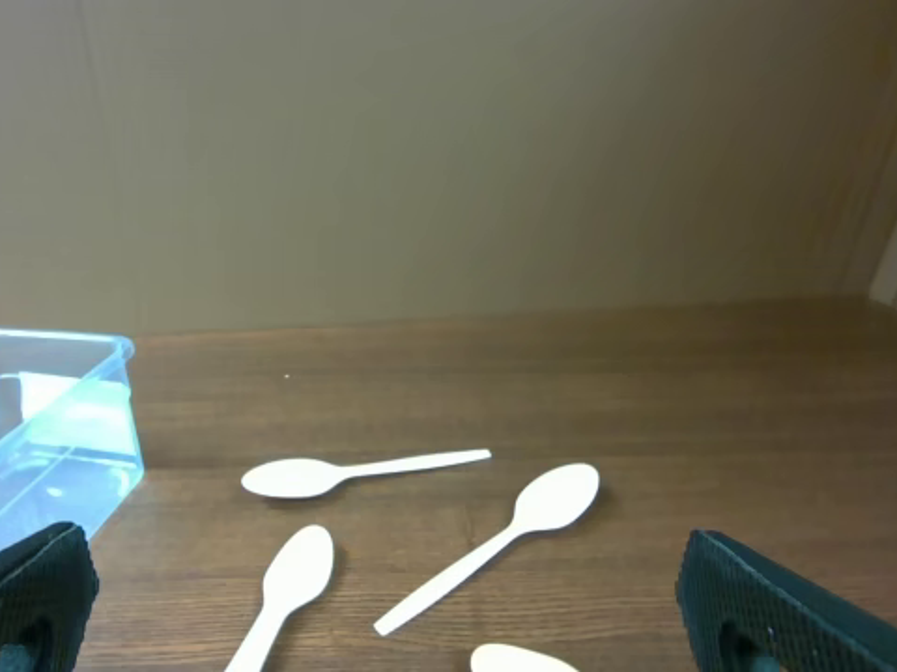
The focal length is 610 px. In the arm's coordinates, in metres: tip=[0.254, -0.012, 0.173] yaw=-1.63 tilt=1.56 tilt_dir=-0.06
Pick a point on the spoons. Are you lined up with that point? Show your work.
Spoons: at (355, 473)
Spot straight below the gripper: below the image
Error right in the image ≈ -0.028 m
Error up in the image ≈ 0.261 m
Image right, in the arm's axes = (cos(yaw), sin(yaw)) = (cos(-1.63), sin(-1.63)) = (-0.059, -0.998)
Image up, in the arm's axes = (-sin(yaw), cos(yaw)) = (0.998, -0.059)
Move = error right × image right + error up × image up = -0.028 × (-0.059, -0.998) + 0.261 × (0.998, -0.059) = (0.262, 0.013) m
Goal = tip + move = (0.254, -0.012) + (0.262, 0.013) = (0.516, 0.001) m
Length of the move = √(0.262² + 0.013²) = 0.262 m
Lined up (within 0.02 m)? 0.262 ≥ 0.02, so no
